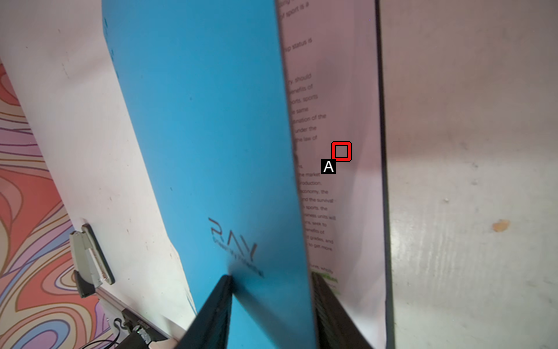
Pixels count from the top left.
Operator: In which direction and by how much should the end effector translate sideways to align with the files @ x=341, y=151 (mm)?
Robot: right 52
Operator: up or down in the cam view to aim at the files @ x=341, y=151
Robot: up
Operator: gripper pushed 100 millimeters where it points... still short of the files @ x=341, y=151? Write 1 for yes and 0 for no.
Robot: 0
